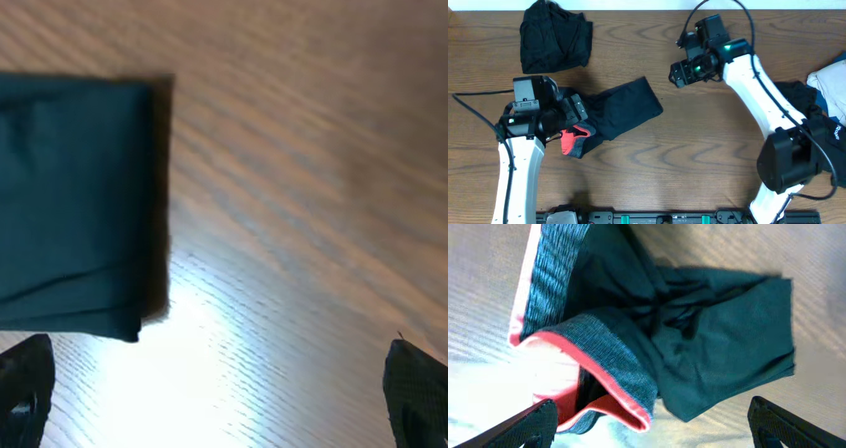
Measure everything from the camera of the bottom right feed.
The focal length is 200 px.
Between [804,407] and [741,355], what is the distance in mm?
212

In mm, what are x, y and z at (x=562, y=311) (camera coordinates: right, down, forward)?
(-92, -27, 213)

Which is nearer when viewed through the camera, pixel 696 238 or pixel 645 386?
pixel 645 386

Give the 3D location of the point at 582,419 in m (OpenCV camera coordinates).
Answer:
(-0.063, 0.079, 0.192)

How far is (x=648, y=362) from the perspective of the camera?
200 millimetres

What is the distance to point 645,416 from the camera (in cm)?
17.0

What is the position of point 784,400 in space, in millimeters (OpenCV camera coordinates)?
(224, 106, 331)

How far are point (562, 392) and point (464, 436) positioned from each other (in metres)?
0.103

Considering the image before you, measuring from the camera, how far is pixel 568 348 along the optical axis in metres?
0.149

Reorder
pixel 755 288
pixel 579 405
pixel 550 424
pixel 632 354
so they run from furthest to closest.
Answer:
pixel 755 288
pixel 579 405
pixel 632 354
pixel 550 424

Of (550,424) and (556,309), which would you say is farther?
(556,309)

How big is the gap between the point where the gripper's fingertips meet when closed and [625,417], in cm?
8.8

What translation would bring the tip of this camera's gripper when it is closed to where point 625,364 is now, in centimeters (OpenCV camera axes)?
(-1.9, -0.9, 7.8)

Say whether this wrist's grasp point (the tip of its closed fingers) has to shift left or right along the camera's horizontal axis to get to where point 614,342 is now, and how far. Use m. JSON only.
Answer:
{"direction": "left", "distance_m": 0.028}

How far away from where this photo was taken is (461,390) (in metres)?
0.201

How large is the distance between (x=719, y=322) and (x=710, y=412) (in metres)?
0.138

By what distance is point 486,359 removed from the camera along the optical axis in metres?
0.205

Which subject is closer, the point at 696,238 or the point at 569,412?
the point at 569,412

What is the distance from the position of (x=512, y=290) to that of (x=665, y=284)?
0.162m

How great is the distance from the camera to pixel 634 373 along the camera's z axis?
17.7 centimetres

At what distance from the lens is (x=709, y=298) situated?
24.9cm

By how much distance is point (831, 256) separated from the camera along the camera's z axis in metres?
0.332

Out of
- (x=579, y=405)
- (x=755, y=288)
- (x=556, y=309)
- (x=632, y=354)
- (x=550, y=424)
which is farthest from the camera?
(x=755, y=288)

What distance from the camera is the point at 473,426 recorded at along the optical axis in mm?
208

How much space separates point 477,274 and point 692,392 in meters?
0.252

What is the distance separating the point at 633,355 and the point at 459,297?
0.179 metres

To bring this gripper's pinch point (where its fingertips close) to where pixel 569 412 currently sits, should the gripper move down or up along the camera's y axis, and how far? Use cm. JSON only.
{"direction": "down", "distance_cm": 5.3}
